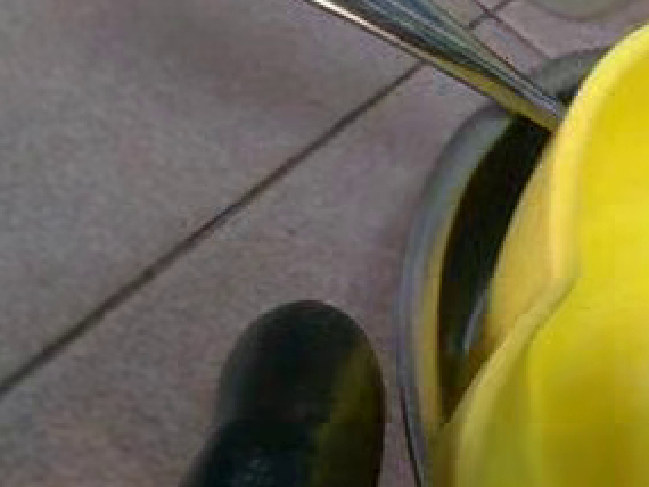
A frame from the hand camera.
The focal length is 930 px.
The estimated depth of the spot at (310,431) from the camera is 0.077 meters.
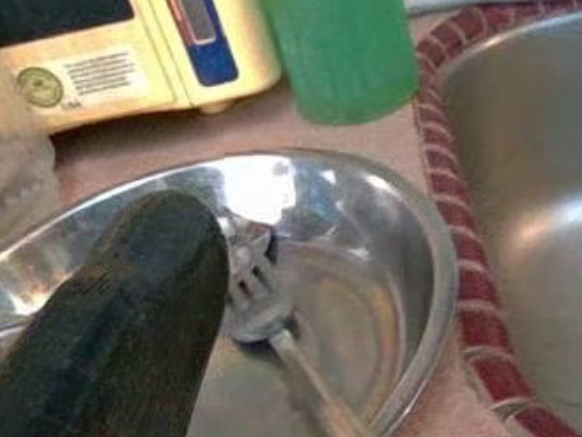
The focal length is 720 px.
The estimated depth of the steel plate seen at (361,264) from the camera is 0.219 meters.
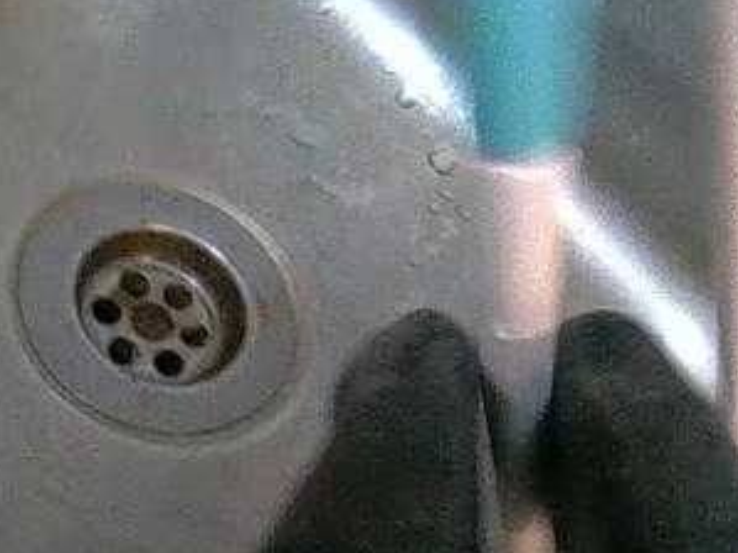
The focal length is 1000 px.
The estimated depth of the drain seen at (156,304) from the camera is 0.285 meters.
